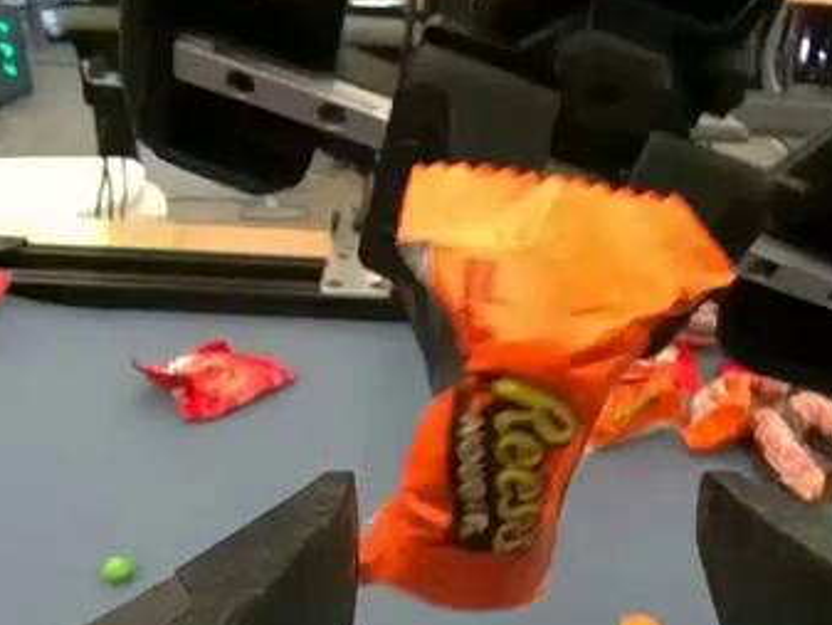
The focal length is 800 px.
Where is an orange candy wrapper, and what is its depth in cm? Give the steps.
Position in the image: (559, 260)
Edge pixels: (525, 603), (574, 181)
Span in pixels = √((574 − 525)² + (603 − 181)²) = 425 px
Real span ≈ 5.4 cm
Depth = focal length × real span ÷ span in pixels = 800 × 5.4 ÷ 425 = 10.2 cm
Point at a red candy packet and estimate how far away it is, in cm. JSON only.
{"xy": [218, 379], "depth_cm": 47.9}
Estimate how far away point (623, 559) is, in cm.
38.4
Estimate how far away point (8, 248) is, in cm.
60.9
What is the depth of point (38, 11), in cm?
433.0
